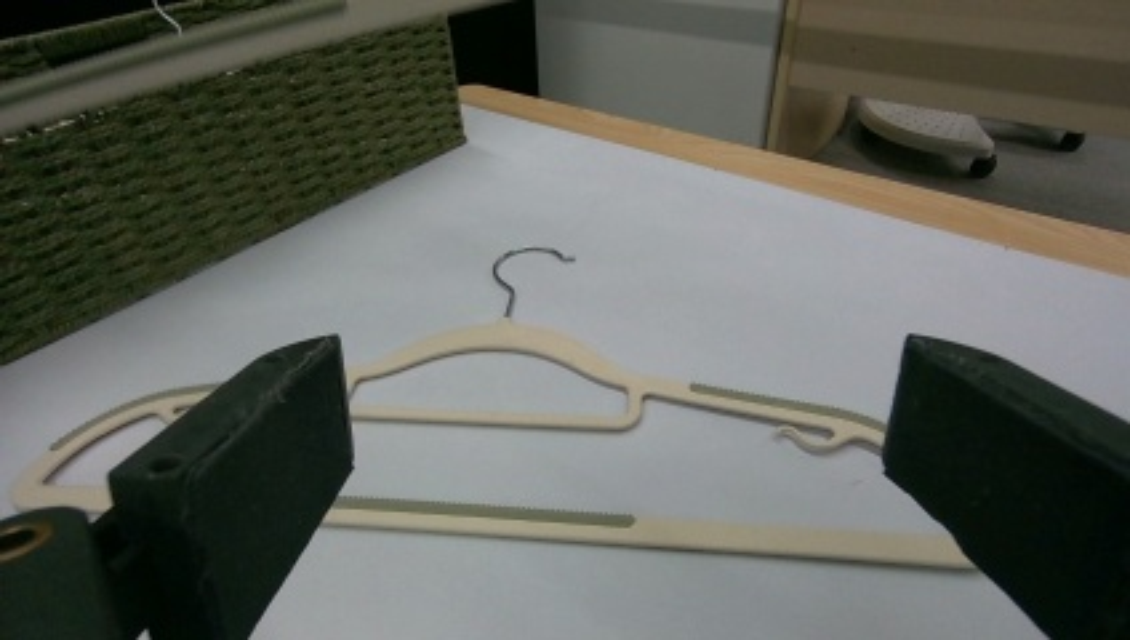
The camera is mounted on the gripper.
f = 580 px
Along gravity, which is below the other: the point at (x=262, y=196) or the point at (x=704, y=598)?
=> The point at (x=704, y=598).
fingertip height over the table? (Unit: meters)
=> Approx. 0.134 metres.
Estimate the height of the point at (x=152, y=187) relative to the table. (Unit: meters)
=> Approx. 0.065 metres.
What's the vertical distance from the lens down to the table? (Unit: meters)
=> Approx. 0.211 metres.
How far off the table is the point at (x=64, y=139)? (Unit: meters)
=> Approx. 0.105 metres.
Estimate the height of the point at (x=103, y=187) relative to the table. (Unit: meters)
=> Approx. 0.074 metres.
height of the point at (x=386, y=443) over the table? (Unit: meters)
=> Approx. 0.000 metres.
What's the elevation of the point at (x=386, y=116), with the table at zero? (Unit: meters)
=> Approx. 0.051 metres.
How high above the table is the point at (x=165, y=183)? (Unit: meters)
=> Approx. 0.064 metres.
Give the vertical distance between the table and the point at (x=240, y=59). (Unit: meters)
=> Approx. 0.118 metres.
